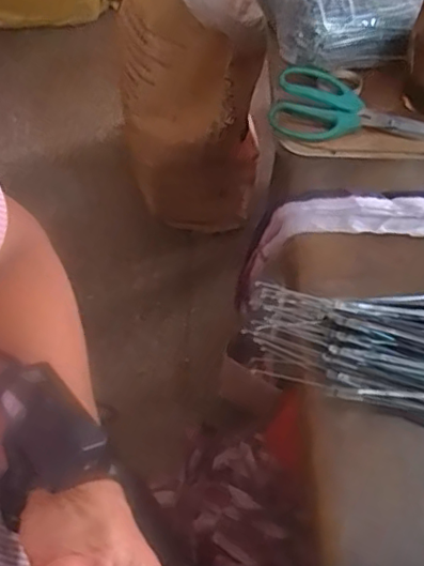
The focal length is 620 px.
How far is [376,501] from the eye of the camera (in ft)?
1.446

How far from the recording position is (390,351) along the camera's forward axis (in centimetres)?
49.5

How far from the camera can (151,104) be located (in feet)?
3.999

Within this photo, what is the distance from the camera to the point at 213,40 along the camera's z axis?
107.1cm

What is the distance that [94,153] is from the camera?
151.0 centimetres

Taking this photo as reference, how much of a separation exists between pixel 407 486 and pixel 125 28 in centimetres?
100.4

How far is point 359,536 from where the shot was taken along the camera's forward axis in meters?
0.427

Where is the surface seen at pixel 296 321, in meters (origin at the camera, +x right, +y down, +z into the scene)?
(0.069, 0.032, 0.515)

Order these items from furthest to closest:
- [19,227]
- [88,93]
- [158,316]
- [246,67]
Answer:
[88,93] → [158,316] → [246,67] → [19,227]

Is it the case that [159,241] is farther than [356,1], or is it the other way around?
[159,241]

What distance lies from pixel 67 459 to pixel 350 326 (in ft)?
0.926

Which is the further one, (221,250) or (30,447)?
(221,250)

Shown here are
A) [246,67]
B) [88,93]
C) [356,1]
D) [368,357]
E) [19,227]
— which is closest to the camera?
[19,227]

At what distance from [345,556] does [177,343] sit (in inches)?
33.97

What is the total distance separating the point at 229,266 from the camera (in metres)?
1.366

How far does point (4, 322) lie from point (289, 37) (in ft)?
1.591

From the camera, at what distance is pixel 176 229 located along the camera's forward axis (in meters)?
1.456

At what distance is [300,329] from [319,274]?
0.078 m

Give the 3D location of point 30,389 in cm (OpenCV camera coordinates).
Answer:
(-9.2, 5.4, 31.1)

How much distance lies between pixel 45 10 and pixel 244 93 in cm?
90.1

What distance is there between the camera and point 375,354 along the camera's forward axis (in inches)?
19.44

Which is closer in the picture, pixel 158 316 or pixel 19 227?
pixel 19 227

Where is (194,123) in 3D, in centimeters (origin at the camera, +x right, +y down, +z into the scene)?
(-3.4, -30.6, 120.4)
